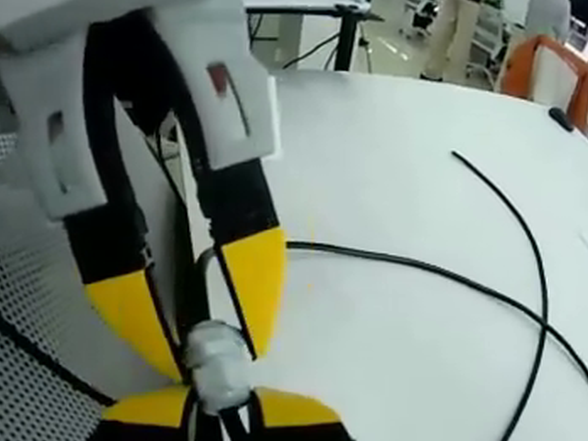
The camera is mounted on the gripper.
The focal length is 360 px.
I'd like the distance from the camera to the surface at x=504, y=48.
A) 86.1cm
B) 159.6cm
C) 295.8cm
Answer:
C) 295.8cm
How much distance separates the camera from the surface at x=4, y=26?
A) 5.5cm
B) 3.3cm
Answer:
A) 5.5cm
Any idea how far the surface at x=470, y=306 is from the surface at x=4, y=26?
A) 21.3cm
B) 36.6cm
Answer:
B) 36.6cm
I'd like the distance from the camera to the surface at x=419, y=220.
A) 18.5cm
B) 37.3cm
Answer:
B) 37.3cm
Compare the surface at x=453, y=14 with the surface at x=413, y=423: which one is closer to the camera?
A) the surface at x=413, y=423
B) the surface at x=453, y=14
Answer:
A) the surface at x=413, y=423
